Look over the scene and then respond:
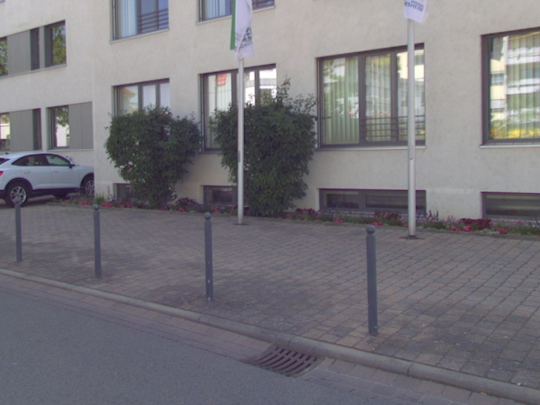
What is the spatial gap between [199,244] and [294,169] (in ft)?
10.5

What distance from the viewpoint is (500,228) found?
9814mm

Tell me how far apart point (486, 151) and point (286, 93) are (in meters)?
3.87

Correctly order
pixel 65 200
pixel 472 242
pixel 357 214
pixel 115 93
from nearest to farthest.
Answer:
pixel 472 242 < pixel 357 214 < pixel 115 93 < pixel 65 200

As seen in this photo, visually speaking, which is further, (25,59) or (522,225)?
(25,59)

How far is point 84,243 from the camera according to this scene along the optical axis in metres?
9.64

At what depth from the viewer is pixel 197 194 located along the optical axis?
47.5 feet

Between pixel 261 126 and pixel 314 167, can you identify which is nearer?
pixel 261 126

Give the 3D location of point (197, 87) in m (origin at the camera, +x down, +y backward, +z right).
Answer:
(-2.87, -14.21, -1.86)

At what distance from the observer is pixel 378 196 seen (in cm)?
1289

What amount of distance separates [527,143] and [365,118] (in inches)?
119

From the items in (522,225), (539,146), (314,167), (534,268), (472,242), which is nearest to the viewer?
(534,268)

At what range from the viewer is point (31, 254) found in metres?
8.46

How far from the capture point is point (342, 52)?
12.0m

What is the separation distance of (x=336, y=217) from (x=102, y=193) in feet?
27.0

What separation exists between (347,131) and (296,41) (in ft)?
7.41

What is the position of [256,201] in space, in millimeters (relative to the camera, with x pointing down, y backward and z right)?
(-36, -11874, -303)

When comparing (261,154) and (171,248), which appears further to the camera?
(261,154)

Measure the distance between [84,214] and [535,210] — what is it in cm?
983

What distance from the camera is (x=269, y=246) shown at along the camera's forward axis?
29.4 ft

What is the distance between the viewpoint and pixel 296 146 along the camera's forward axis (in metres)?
11.3

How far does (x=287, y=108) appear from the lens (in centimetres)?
1181

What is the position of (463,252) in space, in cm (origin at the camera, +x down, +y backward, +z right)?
(65, -825, 262)
